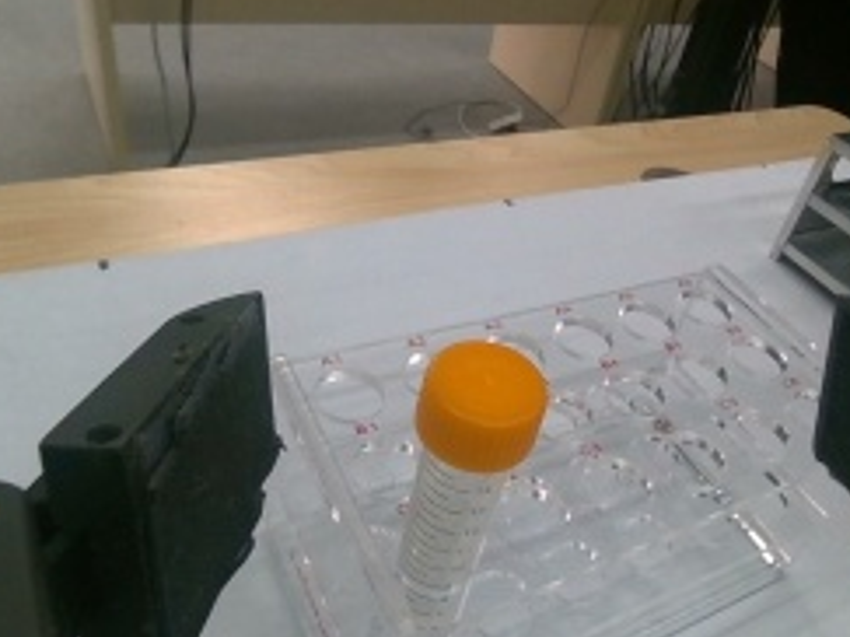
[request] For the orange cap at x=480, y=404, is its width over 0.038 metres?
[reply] No
